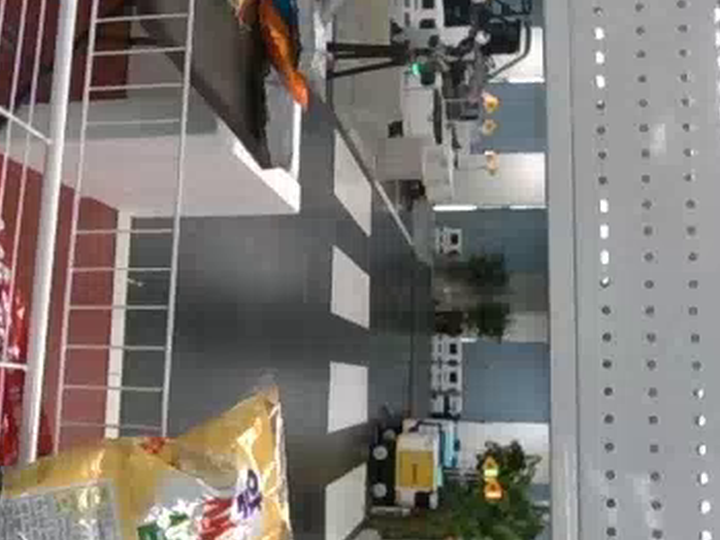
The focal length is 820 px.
Camera distance of point (9, 264) (mm)? No need to be exact. Digits only.
Answer:
525
is point (1, 345) nearer to camera compared to point (38, 481)
Write 1 for yes and 0 for no.
Answer:
0
For this image, determine the depth of point (607, 429). (in mm) No need to be exact. Digits only.
Answer:
482
Give the depth of point (644, 536) relative to the camera. (in mm) No need to be exact. Digits only.
Answer:
469
Report the depth value at point (250, 532). (in mm) No need to be exact. Digits only.
Answer:
467
I want to know how far point (250, 532) is from point (1, 345). (in mm) No need to be exact. Digits only.
Answer:
204
Give me the depth of point (586, 299). (in mm) No need to be exact. Digits only.
Answer:
495
